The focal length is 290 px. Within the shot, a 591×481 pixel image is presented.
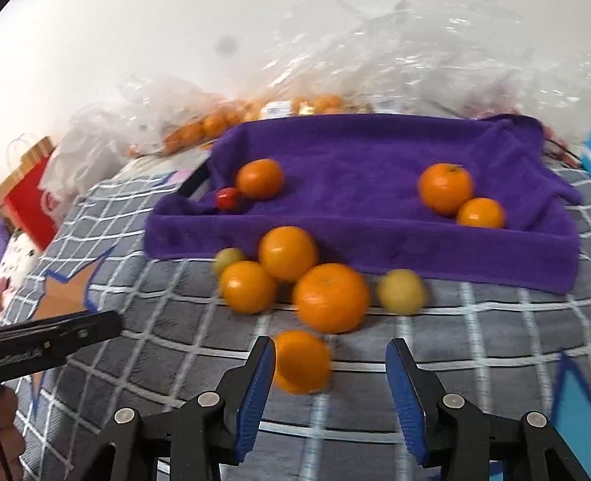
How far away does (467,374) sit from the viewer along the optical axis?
4.69 inches

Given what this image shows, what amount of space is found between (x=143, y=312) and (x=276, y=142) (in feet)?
0.796

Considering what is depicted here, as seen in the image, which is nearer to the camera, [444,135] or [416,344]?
[416,344]

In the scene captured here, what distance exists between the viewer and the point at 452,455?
4.6 centimetres

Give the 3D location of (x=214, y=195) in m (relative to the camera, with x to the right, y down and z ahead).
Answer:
(-0.078, -0.043, 0.270)

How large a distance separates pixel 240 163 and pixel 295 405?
0.871 ft

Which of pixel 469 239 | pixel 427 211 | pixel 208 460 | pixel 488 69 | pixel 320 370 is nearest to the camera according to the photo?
pixel 208 460

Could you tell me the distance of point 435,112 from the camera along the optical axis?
1.050 ft

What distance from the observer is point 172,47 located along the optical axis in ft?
1.447

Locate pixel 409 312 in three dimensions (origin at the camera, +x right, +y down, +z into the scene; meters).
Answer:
(0.063, 0.039, 0.148)

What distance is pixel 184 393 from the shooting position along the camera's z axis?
0.141 metres

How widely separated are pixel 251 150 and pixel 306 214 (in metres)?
0.150

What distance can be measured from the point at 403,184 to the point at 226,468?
0.251 metres

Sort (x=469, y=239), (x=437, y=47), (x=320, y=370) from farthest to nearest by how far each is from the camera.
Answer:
1. (x=437, y=47)
2. (x=469, y=239)
3. (x=320, y=370)

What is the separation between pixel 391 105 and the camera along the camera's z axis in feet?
1.076

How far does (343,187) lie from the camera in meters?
0.259

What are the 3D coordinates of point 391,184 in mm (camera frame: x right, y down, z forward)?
(85, -52, 250)

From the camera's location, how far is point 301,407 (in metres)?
0.128

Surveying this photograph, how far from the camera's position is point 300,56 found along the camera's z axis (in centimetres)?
36.9

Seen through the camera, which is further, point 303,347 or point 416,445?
point 303,347

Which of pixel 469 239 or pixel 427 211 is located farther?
pixel 427 211
